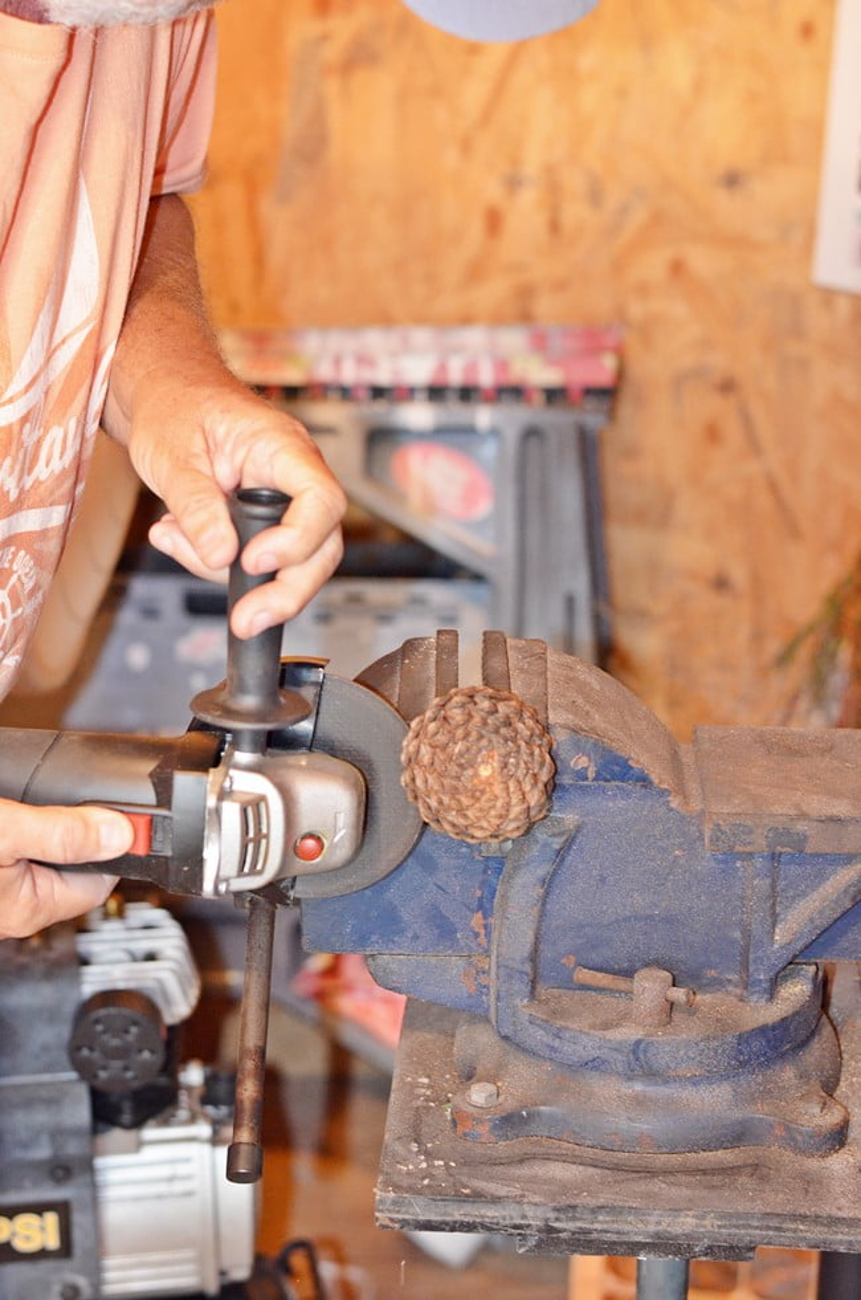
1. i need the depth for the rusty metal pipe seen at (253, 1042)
120.0 centimetres
